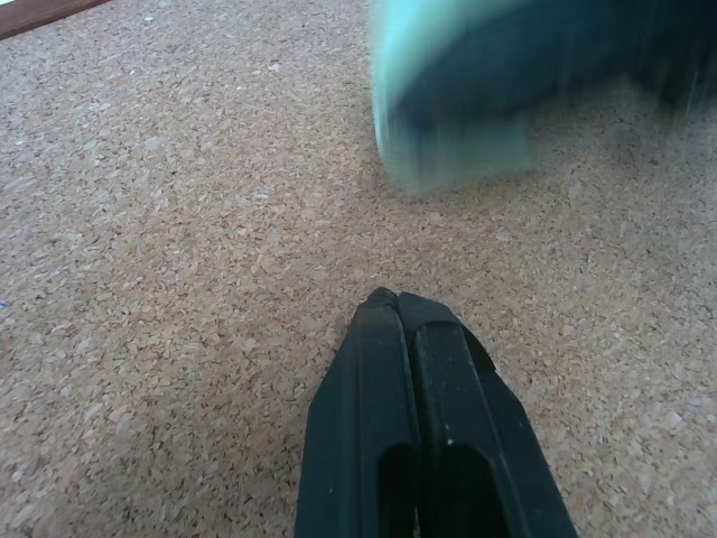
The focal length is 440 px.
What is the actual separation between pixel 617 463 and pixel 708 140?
12.8cm

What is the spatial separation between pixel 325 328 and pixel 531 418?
5.0 centimetres

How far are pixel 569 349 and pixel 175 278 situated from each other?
3.82 inches

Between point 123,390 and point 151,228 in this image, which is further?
point 151,228

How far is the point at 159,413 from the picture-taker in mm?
91

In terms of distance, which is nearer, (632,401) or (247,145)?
(632,401)

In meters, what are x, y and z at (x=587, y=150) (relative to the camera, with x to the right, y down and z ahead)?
(0.077, -0.041, 0.146)

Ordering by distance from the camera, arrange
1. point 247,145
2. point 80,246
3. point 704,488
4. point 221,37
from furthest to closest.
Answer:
point 221,37
point 247,145
point 80,246
point 704,488

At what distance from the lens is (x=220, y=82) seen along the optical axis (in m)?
0.151

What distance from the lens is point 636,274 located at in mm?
119

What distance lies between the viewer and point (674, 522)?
0.086 metres

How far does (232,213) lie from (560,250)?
9.1 centimetres

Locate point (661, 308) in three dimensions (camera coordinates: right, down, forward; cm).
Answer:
(7.9, 0.9, 11.3)

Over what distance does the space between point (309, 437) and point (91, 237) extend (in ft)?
0.280

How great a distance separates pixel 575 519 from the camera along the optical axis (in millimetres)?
85

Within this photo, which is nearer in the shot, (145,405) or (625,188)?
(145,405)

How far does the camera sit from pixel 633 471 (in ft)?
0.297

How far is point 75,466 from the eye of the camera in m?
0.084

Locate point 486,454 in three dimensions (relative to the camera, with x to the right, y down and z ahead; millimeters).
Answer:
(17, 23, 56)

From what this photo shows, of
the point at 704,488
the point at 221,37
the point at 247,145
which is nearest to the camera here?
the point at 704,488

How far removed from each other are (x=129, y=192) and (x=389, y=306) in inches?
3.20

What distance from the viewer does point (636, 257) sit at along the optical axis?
12.2cm

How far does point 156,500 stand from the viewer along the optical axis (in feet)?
0.270
